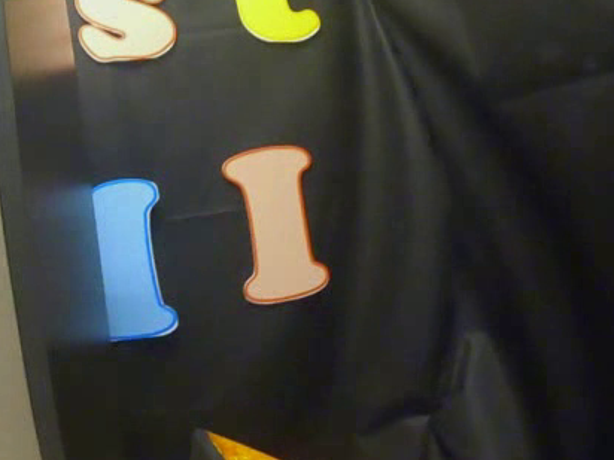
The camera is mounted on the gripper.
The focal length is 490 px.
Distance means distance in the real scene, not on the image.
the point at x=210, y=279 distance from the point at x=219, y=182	0.186 m.
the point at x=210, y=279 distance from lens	0.793 m.
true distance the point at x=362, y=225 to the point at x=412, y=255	0.113 m.
